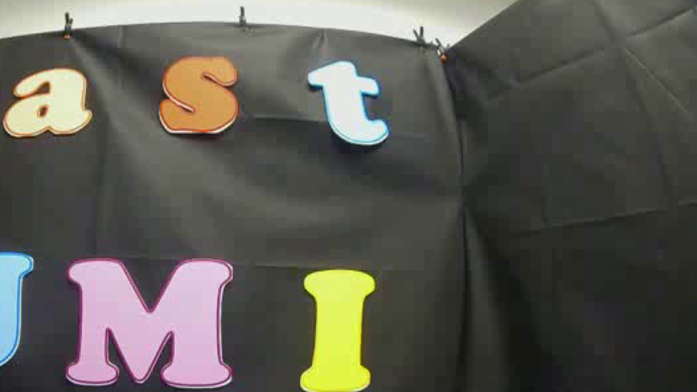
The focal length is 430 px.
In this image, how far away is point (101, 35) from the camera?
1.015 metres

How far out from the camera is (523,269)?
90.8 centimetres

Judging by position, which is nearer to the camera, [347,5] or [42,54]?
[42,54]

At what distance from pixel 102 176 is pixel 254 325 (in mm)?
512

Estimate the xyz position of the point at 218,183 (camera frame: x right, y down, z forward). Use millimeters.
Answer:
(-287, -35, 942)

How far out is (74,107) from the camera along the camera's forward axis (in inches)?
35.62

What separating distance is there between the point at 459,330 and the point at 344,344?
0.307 meters

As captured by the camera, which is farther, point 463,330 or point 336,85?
point 336,85

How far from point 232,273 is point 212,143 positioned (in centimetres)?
35.3

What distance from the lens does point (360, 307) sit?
3.068 feet

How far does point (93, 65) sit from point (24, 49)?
249 millimetres

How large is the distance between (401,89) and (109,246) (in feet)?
2.970

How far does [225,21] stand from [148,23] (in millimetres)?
222

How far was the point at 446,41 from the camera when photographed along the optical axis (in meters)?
1.476

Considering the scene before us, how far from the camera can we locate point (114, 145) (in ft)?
2.945

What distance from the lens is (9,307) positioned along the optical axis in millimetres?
672

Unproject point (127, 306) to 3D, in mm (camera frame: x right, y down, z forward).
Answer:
(-445, 258, 774)

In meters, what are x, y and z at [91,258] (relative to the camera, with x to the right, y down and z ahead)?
(-0.532, 0.144, 0.782)

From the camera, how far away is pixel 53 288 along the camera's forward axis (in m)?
0.728

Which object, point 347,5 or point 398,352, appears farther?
point 347,5

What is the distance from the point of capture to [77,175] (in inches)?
33.08

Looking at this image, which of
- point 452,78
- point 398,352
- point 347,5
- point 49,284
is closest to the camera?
point 49,284

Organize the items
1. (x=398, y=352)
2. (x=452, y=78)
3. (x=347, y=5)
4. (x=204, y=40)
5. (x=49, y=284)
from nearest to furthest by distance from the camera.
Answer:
(x=49, y=284), (x=398, y=352), (x=204, y=40), (x=452, y=78), (x=347, y=5)
